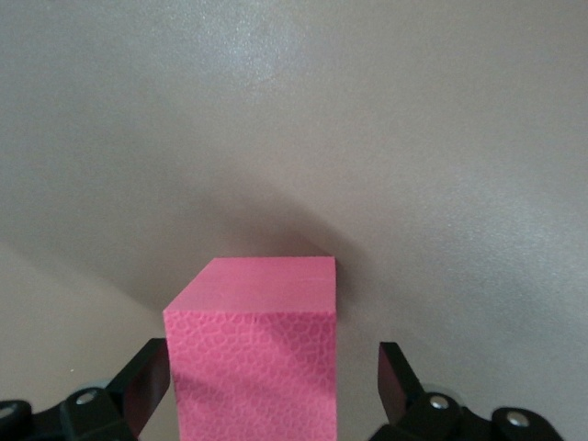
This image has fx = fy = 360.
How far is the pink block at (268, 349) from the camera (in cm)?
12.0
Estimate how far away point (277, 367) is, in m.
0.119
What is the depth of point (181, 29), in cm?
15.5
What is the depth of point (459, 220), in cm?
16.6
